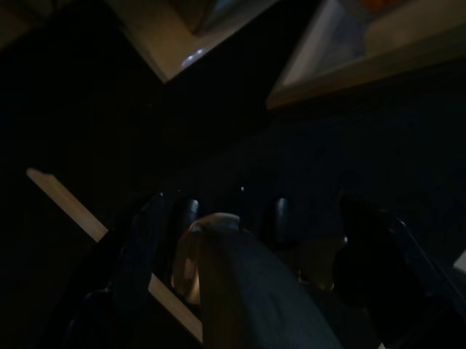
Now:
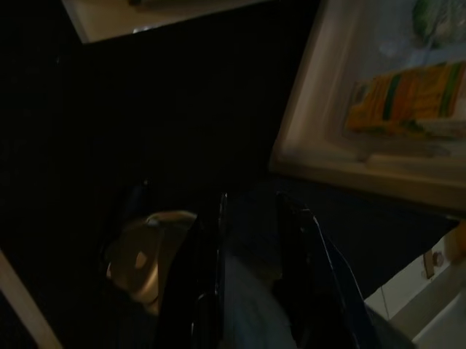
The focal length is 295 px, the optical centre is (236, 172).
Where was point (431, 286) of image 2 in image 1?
out of view
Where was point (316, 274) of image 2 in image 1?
on the gripper
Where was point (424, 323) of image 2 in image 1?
out of view
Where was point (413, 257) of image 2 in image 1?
out of view
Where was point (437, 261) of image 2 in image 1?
out of view
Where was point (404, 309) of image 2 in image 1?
out of view
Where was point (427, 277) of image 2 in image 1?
out of view
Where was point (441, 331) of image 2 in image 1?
out of view
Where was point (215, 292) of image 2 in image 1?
on the gripper
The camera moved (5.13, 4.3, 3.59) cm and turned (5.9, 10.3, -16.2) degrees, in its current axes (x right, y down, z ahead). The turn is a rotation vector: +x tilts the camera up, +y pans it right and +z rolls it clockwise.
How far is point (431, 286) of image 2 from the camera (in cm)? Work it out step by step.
Match in image 1: out of view, so can't triangulate
Estimated depth ~ 103.5 cm
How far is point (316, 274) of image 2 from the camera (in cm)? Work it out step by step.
Match in image 1: it moves with the camera, so can't triangulate
Estimated depth ~ 7.0 cm
